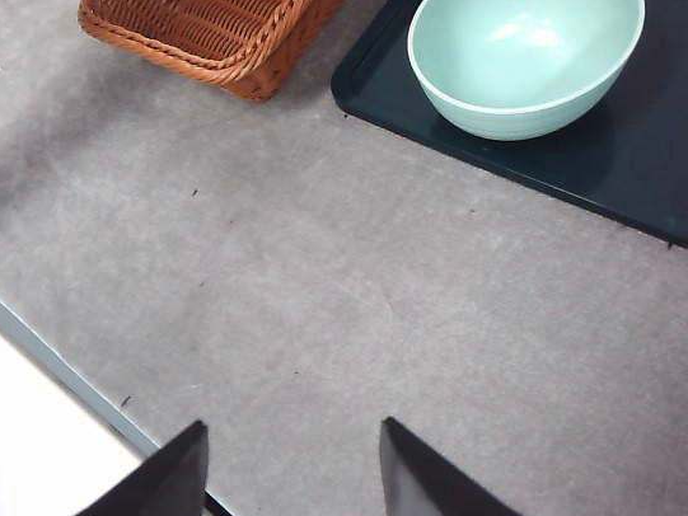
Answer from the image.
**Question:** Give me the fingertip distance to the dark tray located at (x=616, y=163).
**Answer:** 11.5 inches.

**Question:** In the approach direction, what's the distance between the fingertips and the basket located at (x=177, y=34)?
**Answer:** 16.6 inches.

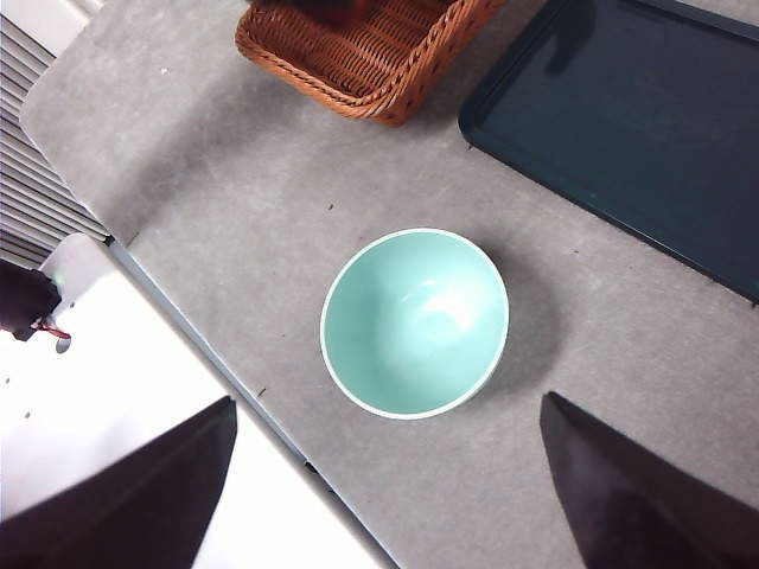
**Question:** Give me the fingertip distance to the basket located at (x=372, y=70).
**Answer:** 15.7 inches.

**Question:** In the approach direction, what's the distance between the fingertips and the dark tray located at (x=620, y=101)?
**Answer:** 11.4 inches.

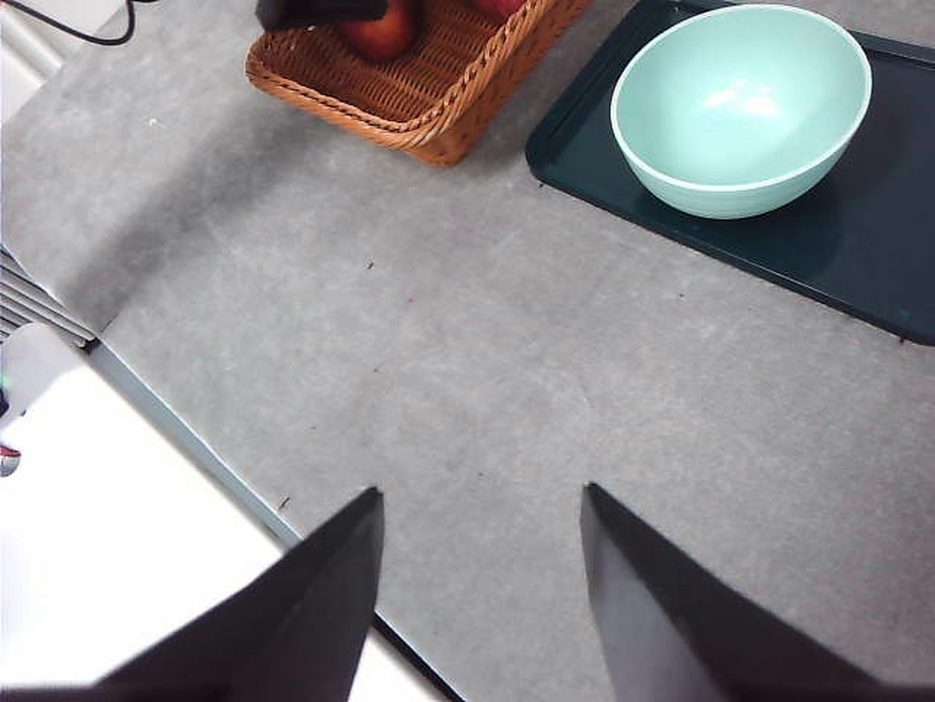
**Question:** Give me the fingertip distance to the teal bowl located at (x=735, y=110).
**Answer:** 13.4 inches.

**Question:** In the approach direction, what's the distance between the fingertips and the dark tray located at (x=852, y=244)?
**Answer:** 8.8 inches.

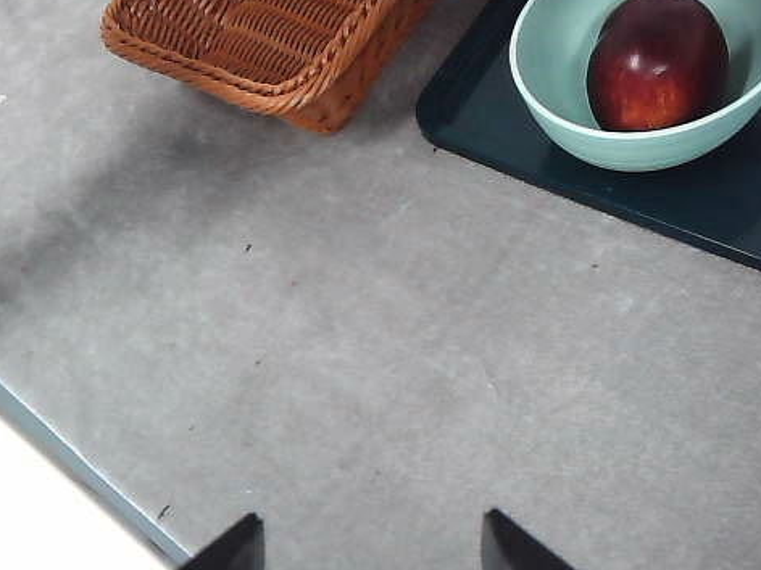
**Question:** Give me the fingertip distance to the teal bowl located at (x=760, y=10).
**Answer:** 12.7 inches.

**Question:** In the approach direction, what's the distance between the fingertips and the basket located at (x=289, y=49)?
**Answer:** 15.9 inches.

